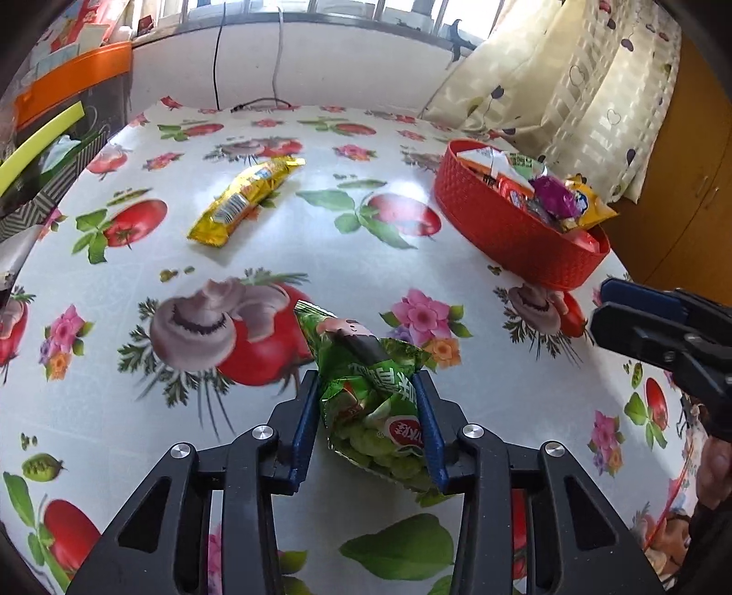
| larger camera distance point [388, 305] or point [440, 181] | point [440, 181] |
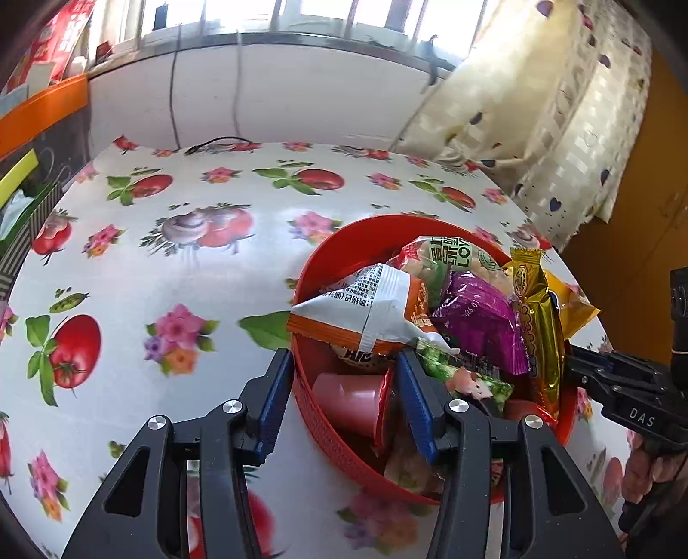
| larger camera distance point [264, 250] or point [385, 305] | point [264, 250] |
